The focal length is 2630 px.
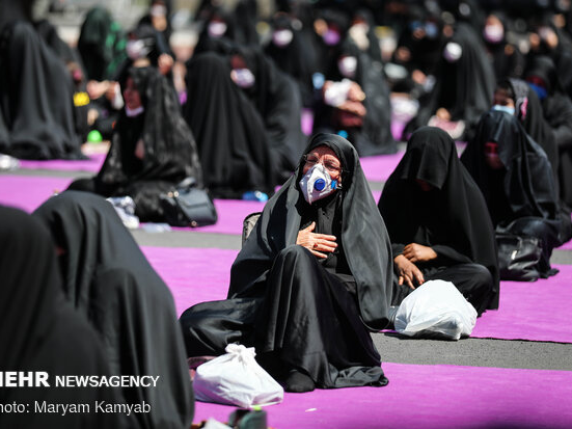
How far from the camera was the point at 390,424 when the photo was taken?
30.8 feet

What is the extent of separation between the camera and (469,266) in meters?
12.7

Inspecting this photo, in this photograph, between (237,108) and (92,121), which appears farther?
(92,121)

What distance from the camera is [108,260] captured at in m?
8.00

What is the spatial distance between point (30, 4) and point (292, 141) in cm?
2029

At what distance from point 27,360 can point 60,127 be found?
17.5m

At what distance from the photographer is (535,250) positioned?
48.1 ft

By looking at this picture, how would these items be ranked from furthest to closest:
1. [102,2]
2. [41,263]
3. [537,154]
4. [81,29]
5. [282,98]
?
[102,2]
[81,29]
[282,98]
[537,154]
[41,263]

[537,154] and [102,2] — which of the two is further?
[102,2]

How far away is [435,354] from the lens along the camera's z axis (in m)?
11.4

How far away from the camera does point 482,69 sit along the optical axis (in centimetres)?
2908

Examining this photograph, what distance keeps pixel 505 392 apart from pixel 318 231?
137cm

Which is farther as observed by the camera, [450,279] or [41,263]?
[450,279]

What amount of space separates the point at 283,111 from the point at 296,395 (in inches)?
520

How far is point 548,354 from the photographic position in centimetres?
1163

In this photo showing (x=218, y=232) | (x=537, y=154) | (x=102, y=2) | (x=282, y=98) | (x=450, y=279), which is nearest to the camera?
(x=450, y=279)

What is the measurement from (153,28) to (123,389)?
16.7 m

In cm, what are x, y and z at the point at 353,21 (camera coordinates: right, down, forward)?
(92, -263, 3584)

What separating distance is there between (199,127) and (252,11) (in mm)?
22641

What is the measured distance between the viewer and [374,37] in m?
37.2

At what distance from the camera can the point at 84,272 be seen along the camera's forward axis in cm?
793

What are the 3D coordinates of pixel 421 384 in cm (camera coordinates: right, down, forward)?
(54, 68, 1045)

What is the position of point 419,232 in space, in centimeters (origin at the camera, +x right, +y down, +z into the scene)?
(66, 9, 1297)
